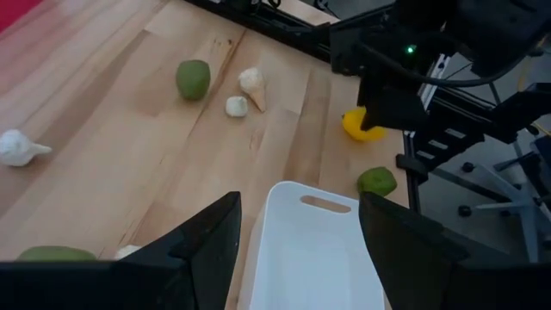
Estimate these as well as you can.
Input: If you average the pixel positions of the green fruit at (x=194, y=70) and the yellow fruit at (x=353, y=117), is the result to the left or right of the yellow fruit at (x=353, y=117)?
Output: Left
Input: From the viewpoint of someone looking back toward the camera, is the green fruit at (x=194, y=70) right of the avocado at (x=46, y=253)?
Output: No
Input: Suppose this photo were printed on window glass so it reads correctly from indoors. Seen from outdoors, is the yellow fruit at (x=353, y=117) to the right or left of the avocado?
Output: Left
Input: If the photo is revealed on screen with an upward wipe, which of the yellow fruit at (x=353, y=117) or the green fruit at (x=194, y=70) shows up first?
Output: The yellow fruit
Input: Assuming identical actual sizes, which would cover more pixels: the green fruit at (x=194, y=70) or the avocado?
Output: The avocado
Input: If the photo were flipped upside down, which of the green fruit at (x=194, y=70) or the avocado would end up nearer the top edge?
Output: The avocado
